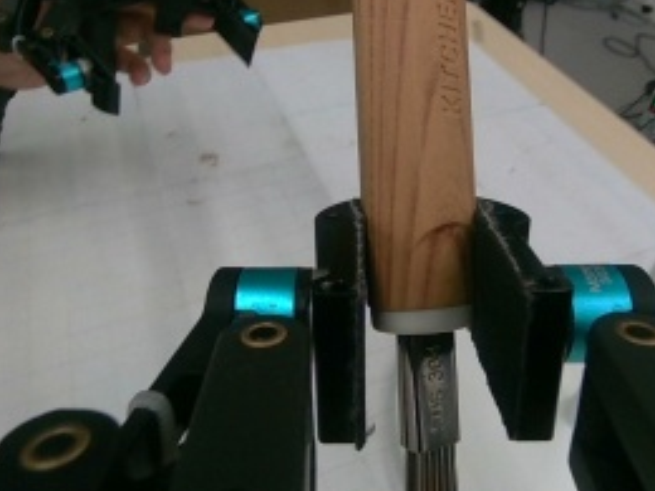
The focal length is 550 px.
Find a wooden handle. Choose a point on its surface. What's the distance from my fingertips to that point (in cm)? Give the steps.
Where the fingertips would meet: pixel (402, 258), depth ≈ 11.2 cm
Wooden handle: pixel (409, 31), depth ≈ 9.9 cm
Forward = object depth - fingertip depth = 9.9 - 11.2 = -1.3 cm
Right of the fingertips ≈ 0.0 cm
Down from the fingertips ≈ -4.2 cm
Straight-line distance = √(forward² + right² + down²) = √((-1.3)² + 0.0² + (-4.2)²) = 4.4 cm
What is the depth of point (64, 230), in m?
0.41
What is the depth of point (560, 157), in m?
0.49
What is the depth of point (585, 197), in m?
0.46
